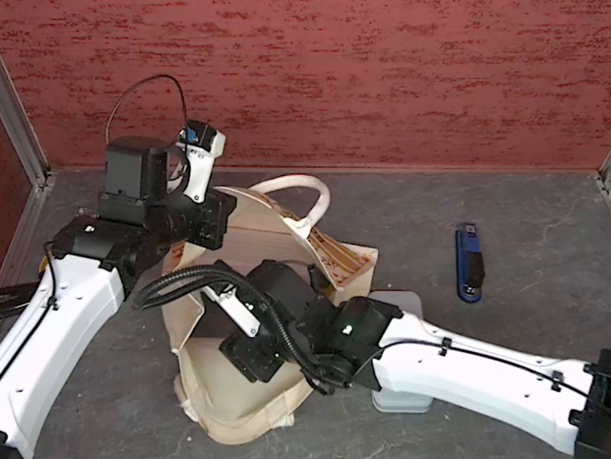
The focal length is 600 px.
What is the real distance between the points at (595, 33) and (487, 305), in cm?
49.8
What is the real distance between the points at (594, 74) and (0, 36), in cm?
105.1
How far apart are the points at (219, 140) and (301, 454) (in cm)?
46.8
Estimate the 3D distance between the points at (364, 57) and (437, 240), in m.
0.359
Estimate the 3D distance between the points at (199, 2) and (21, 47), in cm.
33.5
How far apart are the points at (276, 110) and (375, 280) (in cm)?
37.7
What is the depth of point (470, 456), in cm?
87.4
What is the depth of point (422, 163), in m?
1.256
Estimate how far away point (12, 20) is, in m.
1.011
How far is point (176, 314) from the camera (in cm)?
87.9
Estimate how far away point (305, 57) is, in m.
1.049
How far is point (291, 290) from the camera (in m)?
0.605
